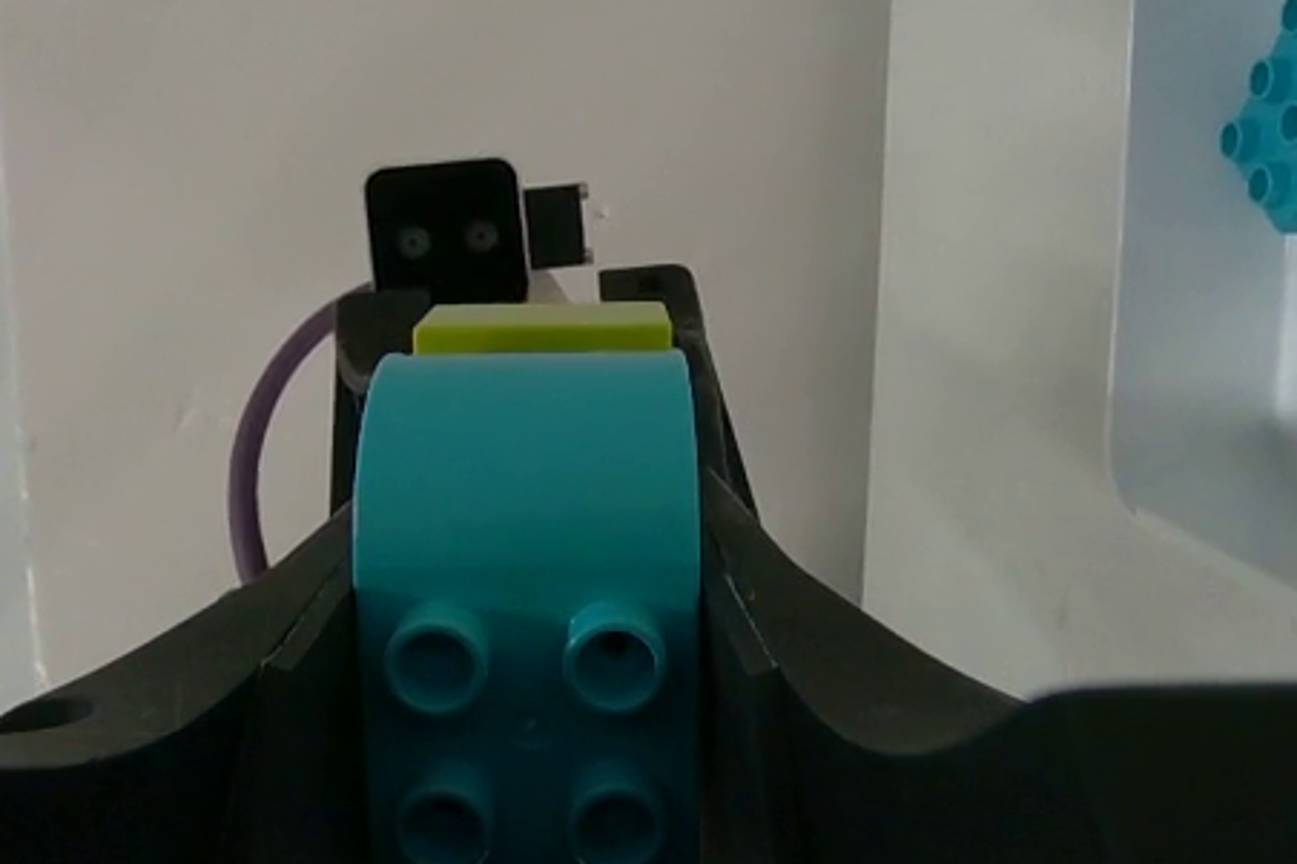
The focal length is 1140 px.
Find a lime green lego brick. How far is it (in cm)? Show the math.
Location: (632, 325)
Edges: (417, 330), (669, 326)
Apparent size = √((669 - 417)² + (330 - 326)²) = 252 px
Real size ≈ 3.1 cm
Depth = focal length × real size / apparent size = 1140 × 3.1 / 252 = 14.0 cm
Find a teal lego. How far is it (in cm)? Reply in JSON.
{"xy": [523, 526], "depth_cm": 10.3}
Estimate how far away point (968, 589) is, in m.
0.508
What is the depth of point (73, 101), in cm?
69.8
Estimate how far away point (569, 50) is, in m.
0.707
